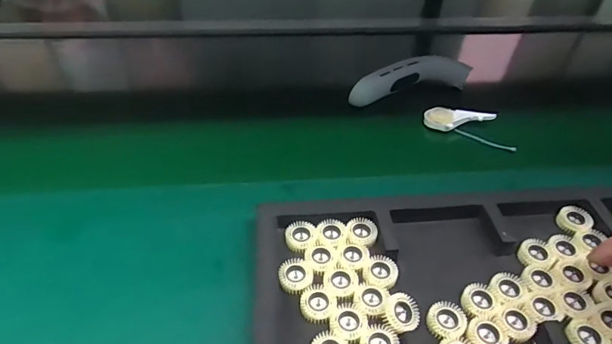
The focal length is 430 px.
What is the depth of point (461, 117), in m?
0.560
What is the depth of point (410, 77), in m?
0.614
